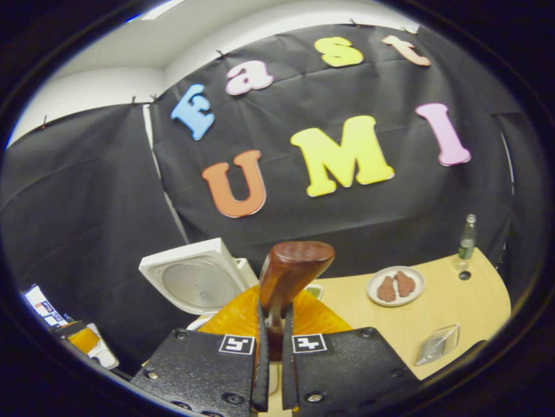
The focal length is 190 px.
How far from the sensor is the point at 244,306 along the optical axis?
10.2 cm

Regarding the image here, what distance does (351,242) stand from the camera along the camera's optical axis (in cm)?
71.1

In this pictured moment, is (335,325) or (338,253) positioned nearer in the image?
(335,325)

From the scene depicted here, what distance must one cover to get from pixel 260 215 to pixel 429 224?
0.744m

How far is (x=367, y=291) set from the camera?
1.676 ft

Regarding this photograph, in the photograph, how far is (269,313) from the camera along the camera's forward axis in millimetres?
97

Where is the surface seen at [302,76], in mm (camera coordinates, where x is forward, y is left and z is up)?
(638, -117, 679)

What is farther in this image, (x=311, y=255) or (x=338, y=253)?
(x=338, y=253)

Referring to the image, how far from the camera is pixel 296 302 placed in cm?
10.7

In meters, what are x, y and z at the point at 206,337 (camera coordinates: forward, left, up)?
(0.059, 0.031, -0.065)

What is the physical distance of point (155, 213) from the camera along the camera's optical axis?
0.789m

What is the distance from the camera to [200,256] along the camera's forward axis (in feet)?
1.007

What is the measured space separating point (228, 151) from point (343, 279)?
80.5cm

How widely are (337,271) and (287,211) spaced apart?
1.225 feet

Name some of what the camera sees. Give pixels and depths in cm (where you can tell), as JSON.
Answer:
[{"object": "bottle", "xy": [466, 234]}, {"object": "cooker lid", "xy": [195, 278], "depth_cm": 33.5}, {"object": "wooden table", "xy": [444, 307]}, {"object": "wire mesh holder", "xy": [438, 345]}, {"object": "small plate", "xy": [395, 285], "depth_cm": 49.5}, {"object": "spoon handle", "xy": [294, 272], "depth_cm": 7.7}]

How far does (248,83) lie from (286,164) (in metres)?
0.520

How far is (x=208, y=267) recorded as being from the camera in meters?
0.322

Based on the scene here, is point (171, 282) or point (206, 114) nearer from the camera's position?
point (171, 282)
